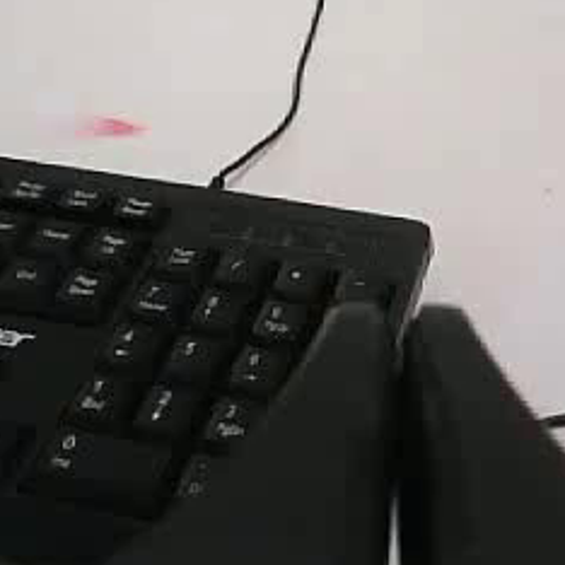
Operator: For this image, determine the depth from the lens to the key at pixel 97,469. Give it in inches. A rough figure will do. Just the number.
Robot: 12
